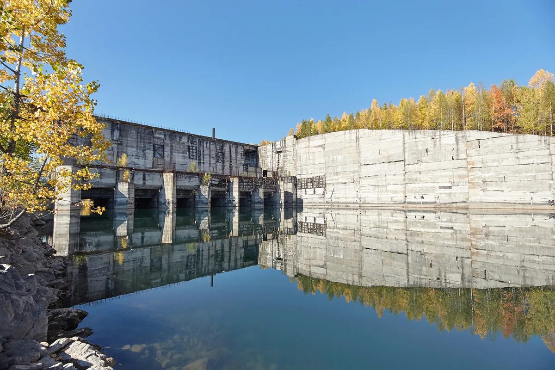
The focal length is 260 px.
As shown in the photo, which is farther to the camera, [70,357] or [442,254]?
[442,254]

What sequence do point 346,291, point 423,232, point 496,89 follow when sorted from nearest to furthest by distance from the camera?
1. point 346,291
2. point 423,232
3. point 496,89

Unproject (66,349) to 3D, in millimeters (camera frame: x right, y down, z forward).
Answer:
(-2901, 2259, 3611)

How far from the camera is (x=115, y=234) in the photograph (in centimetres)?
1481

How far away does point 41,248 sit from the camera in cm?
902

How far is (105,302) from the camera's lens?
584 centimetres

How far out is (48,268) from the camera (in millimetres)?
6820

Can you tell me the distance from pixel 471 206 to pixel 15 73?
41.6 meters

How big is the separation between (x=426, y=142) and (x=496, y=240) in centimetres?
2842

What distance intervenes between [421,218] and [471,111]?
39570 millimetres

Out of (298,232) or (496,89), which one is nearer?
(298,232)

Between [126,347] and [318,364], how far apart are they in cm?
298

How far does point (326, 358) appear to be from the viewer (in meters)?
3.89

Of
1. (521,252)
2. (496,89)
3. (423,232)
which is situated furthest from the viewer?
(496,89)

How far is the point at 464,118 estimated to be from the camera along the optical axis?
51844mm

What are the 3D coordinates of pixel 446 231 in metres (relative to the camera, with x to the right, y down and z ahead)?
(10.48, 2.85, 16.30)

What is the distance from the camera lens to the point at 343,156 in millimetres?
44812

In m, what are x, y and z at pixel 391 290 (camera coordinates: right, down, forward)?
(2.93, 2.71, 6.76)

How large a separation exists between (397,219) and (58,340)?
24.4 metres

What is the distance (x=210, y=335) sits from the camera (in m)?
4.49

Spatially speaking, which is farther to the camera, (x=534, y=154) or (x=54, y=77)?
(x=534, y=154)

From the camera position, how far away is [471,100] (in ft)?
170

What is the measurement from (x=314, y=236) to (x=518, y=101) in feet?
178
